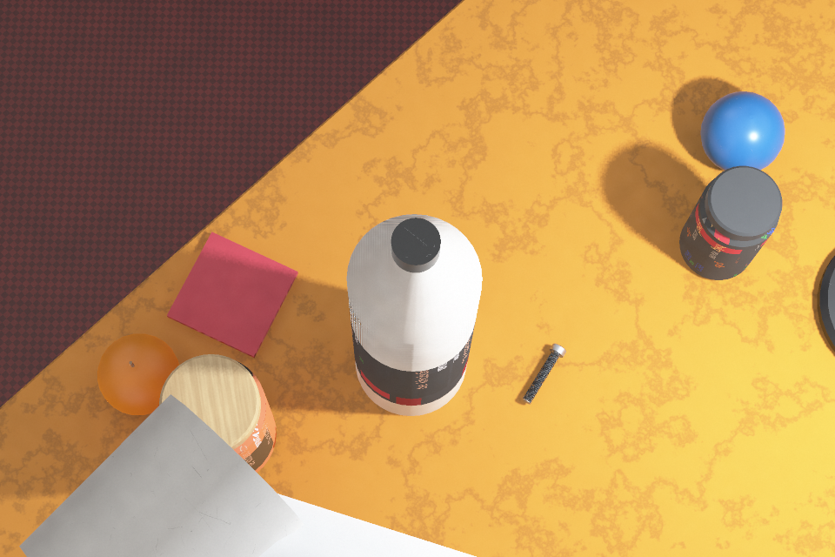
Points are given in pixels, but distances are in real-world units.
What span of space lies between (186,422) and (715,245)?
58.9 cm

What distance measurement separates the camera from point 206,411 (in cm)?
108.9

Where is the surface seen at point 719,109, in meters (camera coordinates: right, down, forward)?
(0.240, -0.135, 1.236)

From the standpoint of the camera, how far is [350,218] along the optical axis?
126.4cm

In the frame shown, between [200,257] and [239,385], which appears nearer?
[239,385]

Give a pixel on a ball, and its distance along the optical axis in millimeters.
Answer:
(743, 131), 1221 millimeters

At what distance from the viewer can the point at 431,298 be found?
0.968 m

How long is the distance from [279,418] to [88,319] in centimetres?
104.1

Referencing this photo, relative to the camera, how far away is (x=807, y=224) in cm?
126.8

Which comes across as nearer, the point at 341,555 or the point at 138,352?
the point at 341,555

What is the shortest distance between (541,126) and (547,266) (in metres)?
0.121

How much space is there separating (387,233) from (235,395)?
0.191m

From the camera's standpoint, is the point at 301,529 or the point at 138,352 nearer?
the point at 301,529

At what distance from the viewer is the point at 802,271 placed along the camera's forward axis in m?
1.256

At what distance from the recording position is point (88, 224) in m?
2.233

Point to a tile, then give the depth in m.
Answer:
(232, 294), 1.239 m

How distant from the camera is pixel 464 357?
1116 mm

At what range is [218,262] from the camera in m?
1.246

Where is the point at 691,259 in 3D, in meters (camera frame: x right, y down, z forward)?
(0.218, -0.015, 1.234)
